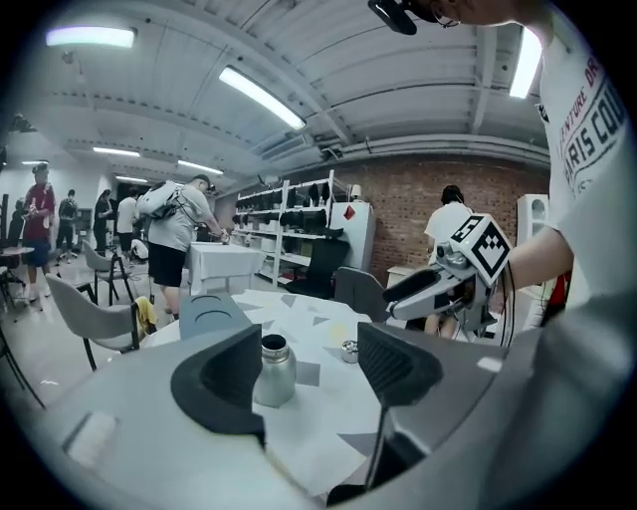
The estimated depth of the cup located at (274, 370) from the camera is 0.18 m.
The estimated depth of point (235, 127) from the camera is 2.17 m.
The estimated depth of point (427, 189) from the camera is 1.87 m.
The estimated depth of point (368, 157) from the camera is 2.41 m.
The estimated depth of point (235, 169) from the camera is 4.11 m.
